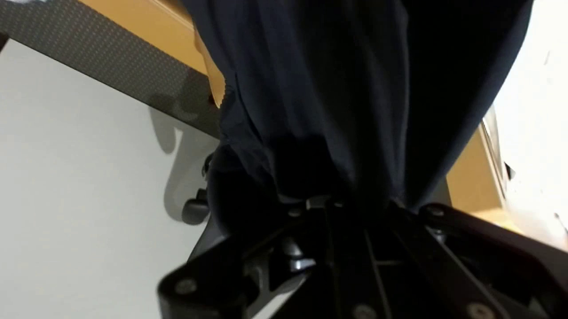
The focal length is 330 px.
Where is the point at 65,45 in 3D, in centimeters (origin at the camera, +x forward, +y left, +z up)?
(151.9, 102.8, 53.5)

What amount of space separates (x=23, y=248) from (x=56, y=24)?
964 mm

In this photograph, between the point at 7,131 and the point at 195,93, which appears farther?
the point at 195,93

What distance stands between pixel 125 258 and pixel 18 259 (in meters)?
0.404

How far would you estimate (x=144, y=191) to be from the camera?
171.3 centimetres

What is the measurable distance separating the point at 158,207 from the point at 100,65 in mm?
768

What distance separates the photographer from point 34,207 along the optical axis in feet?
4.575

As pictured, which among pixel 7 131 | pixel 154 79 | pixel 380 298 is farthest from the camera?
pixel 154 79

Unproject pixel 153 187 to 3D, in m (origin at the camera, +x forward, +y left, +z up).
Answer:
(1.748, 0.712, -0.147)

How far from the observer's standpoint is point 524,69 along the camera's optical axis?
22.99 inches

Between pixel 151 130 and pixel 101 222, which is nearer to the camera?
pixel 101 222

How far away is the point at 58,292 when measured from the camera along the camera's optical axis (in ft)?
4.476

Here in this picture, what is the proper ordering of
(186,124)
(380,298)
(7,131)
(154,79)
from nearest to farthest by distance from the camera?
(380,298) < (7,131) < (154,79) < (186,124)

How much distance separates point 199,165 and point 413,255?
197.2 cm

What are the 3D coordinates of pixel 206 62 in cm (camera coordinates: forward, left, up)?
(56.9, 14.0, 17.1)

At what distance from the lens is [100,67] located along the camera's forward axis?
1.624m

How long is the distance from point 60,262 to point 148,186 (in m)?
0.508

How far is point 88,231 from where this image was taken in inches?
58.83

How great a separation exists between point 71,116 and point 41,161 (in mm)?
256

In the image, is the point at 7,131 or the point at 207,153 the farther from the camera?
the point at 207,153

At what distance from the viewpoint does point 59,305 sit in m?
1.354

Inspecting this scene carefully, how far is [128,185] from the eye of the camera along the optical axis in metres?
1.668

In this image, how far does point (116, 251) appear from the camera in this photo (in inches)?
60.87
